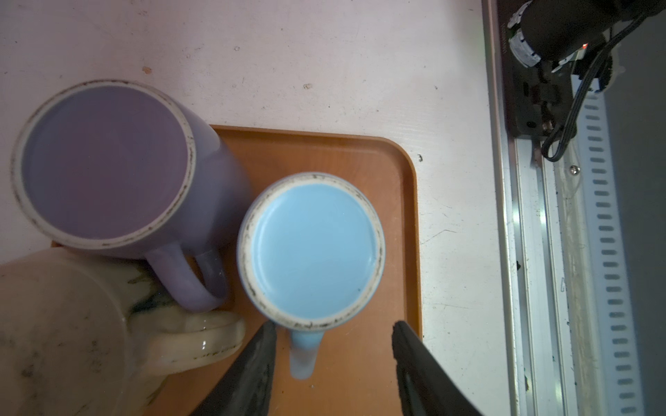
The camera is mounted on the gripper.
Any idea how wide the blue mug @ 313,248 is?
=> roughly 5.7 centimetres
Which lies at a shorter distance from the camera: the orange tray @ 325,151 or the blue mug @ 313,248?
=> the blue mug
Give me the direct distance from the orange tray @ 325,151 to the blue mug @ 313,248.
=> roughly 12.5 centimetres
